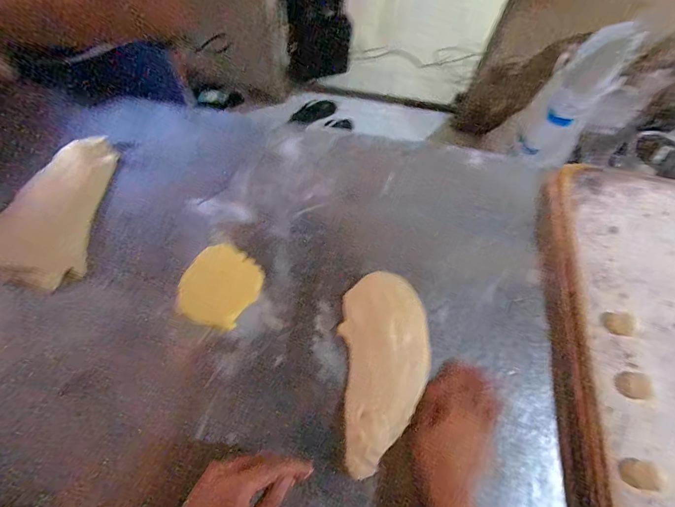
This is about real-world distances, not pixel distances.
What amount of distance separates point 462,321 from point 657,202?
0.397 m

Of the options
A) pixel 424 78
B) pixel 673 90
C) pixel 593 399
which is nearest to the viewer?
pixel 593 399

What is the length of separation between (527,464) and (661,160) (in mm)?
1612

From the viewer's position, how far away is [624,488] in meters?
0.415

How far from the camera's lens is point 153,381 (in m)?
0.468

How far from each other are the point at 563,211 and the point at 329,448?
0.517m

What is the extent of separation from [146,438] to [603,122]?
80.75 inches

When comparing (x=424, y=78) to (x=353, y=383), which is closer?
(x=353, y=383)

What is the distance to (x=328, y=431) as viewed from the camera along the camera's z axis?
0.467 meters

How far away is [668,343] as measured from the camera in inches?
19.64

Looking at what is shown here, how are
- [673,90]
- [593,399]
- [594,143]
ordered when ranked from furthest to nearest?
[594,143] → [673,90] → [593,399]

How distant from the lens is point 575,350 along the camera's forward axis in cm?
50.7

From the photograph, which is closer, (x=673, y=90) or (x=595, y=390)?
(x=595, y=390)

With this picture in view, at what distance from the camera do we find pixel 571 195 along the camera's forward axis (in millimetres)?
609

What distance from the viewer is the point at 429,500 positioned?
420 mm

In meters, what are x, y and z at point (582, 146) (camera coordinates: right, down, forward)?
(1.172, -0.511, 1.736)

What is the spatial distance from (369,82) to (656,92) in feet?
4.203

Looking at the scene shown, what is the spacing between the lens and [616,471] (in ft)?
1.388

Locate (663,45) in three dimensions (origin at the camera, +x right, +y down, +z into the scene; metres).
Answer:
(1.284, -0.818, 1.427)

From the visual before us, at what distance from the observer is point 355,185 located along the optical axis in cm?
64.2

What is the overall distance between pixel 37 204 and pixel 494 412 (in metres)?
0.703

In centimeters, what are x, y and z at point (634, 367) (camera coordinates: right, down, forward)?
(38.3, 14.7, 46.8)

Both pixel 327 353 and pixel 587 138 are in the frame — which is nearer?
pixel 327 353
